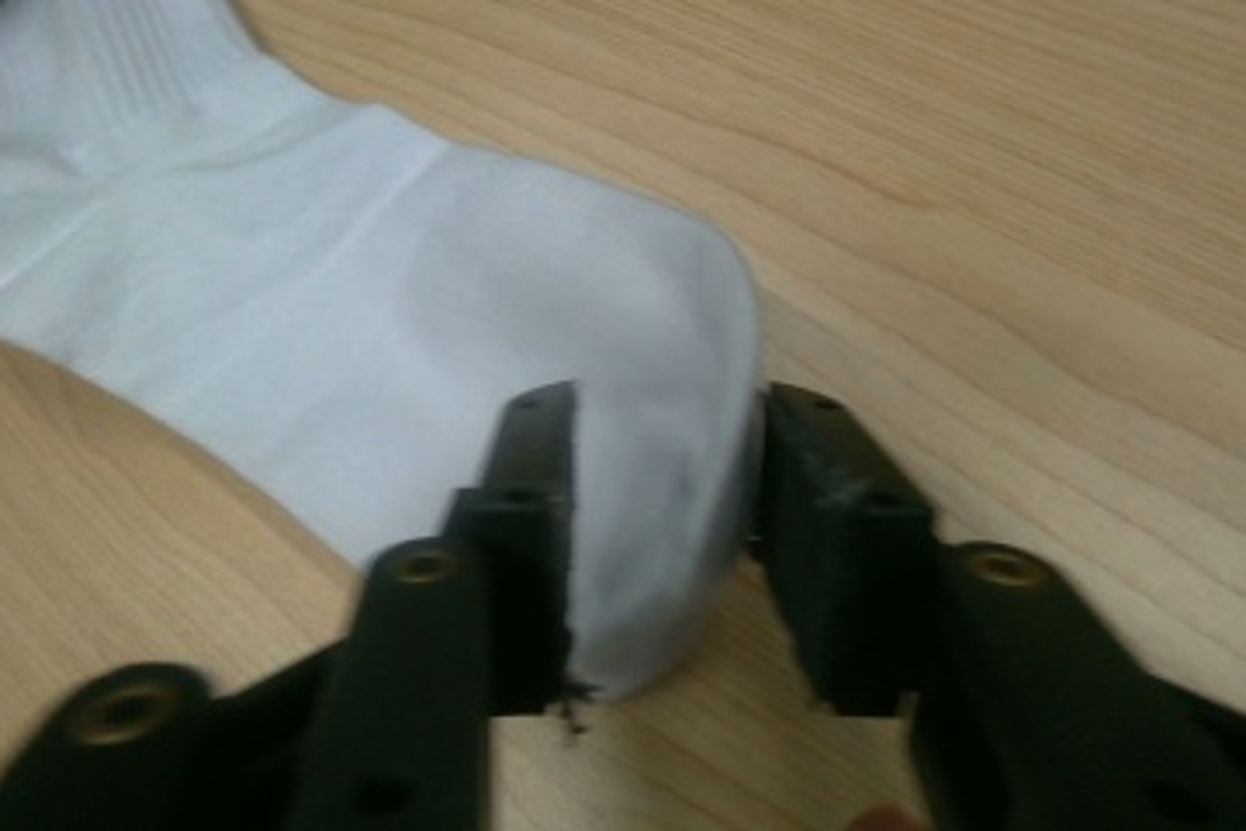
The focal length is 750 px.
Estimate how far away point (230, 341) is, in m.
0.16
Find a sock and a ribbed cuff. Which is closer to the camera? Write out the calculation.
Sock: at (316, 275), depth ≈ 16.0 cm
Ribbed cuff: at (77, 64), depth ≈ 18.9 cm
Depths: 16.0 < 18.9
Closer to the camera: sock
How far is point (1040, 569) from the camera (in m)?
0.07
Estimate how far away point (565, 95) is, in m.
0.17
